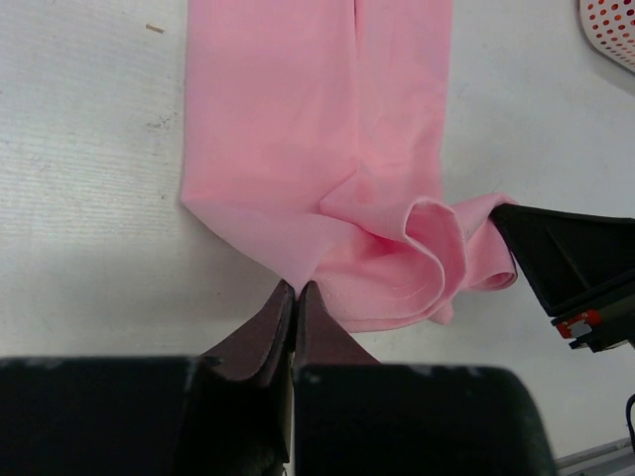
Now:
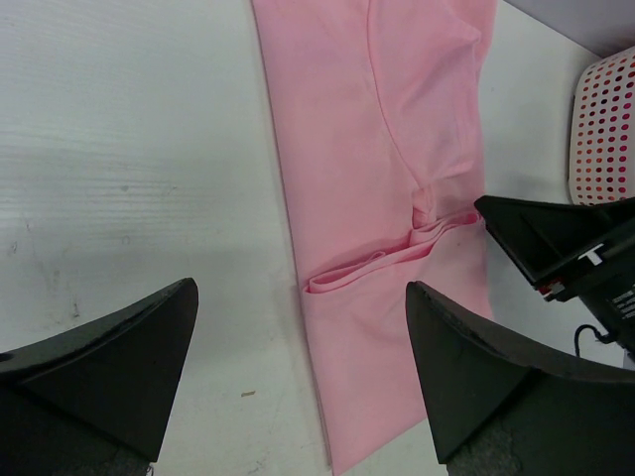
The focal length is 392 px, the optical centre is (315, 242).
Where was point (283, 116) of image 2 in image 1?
out of view
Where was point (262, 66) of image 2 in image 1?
out of view
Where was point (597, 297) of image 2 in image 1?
moved
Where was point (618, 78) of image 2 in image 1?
out of view
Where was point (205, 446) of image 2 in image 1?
[95, 60]
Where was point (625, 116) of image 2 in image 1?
out of view
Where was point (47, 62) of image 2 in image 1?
out of view
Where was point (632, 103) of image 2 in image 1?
out of view
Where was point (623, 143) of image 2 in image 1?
out of view
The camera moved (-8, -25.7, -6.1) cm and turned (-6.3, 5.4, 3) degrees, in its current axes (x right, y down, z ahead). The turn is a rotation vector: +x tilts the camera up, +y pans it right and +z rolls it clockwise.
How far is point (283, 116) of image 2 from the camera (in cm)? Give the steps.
Match in image 1: out of view, so can't triangulate
Estimated depth ≈ 26.9 cm
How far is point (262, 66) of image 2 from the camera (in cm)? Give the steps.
Match in image 1: out of view, so can't triangulate
Estimated depth ≈ 25.8 cm
